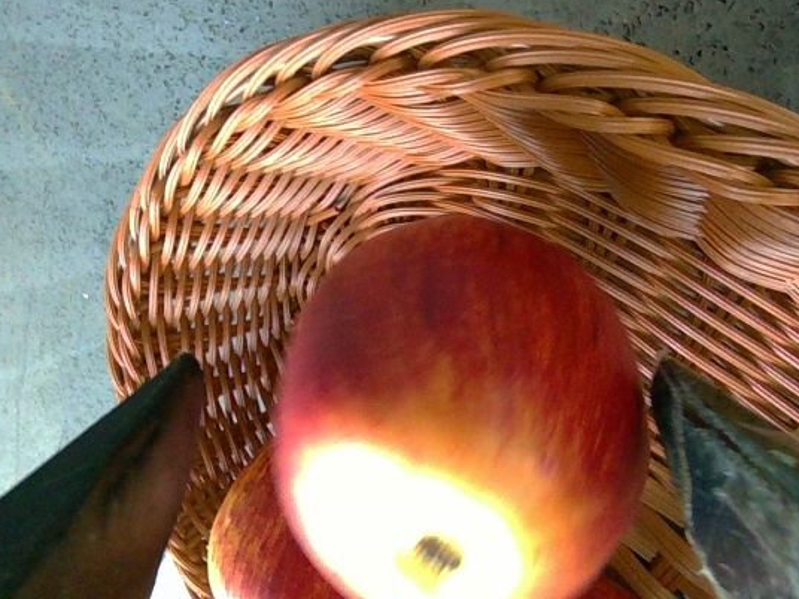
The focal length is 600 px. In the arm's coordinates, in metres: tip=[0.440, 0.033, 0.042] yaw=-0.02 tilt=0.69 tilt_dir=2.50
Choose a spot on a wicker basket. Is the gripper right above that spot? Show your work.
Wicker basket: pixel (389, 151)
Going straight down, the gripper lands at: (419, 375)
Error right in the image ≈ -0.050 m
Error up in the image ≈ 0.040 m
Image right, in the arm's axes = (cos(yaw), sin(yaw)) = (cos(-0.02), sin(-0.02)) = (1.000, -0.020)
Image up, in the arm's axes = (-sin(yaw), cos(yaw)) = (0.020, 1.000)
Move = error right * image right + error up * image up = -0.050 * (1.000, -0.020) + 0.040 * (0.020, 1.000) = (-0.049, 0.041) m
New position = tip + move = (0.440, 0.033) + (-0.049, 0.041) = (0.391, 0.074) m
Length of the move = sqrt((-0.049)^2 + 0.041^2) = 0.064 m
Lined up (within 0.02 m)? 0.064 >= 0.02, so no
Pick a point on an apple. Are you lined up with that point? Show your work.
Apple: pixel (462, 449)
Going straight down, the gripper lands at: (419, 375)
Error right in the image ≈ 0.014 m
Error up in the image ≈ -0.005 m
Image right, in the arm's axes = (cos(yaw), sin(yaw)) = (cos(-0.02), sin(-0.02)) = (1.000, -0.020)
Image up, in the arm's axes = (-sin(yaw), cos(yaw)) = (0.020, 1.000)
Move = error right * image right + error up * image up = 0.014 * (1.000, -0.020) + (-0.005) * (0.020, 1.000) = (0.014, -0.005) m
New position = tip + move = (0.440, 0.033) + (0.014, -0.005) = (0.454, 0.028) m
Length of the move = sqrt(0.014^2 + (-0.005)^2) = 0.015 m
Lined up (within 0.02 m)? 0.015 < 0.02, so yes
